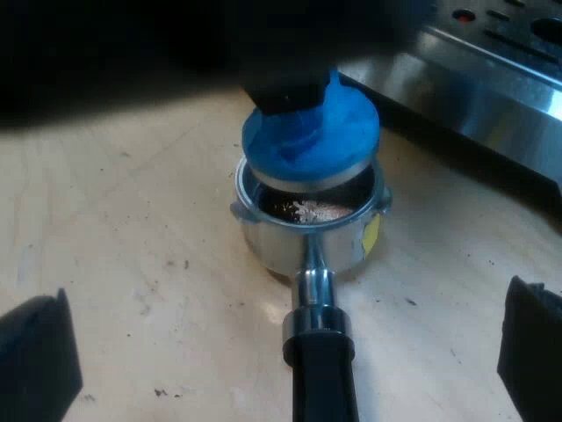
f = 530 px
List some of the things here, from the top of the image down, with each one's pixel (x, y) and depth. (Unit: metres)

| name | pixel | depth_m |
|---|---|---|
| silver espresso machine | [488, 73] | 0.231 |
| metal portafilter | [307, 238] | 0.198 |

